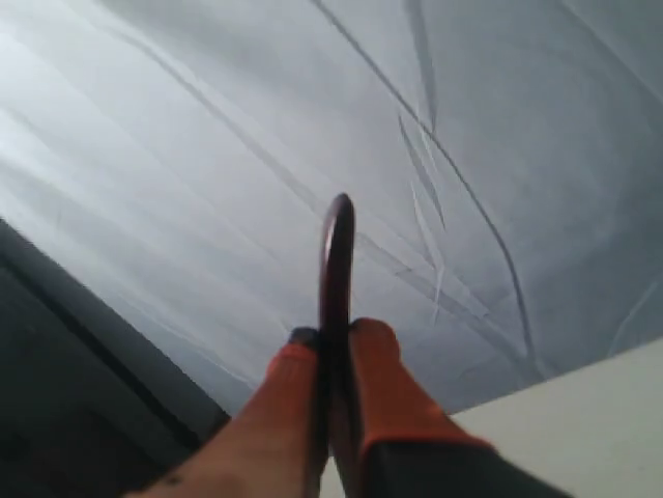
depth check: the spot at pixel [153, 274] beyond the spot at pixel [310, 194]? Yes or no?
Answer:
yes
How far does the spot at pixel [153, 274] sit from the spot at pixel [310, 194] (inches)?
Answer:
11.7
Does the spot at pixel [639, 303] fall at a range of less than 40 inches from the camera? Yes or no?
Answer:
yes
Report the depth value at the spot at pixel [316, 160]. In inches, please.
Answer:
20.4
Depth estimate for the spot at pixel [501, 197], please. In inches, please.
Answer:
18.6
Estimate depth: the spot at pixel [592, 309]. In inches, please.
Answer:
20.0
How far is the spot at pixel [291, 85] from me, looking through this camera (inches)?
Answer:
18.8
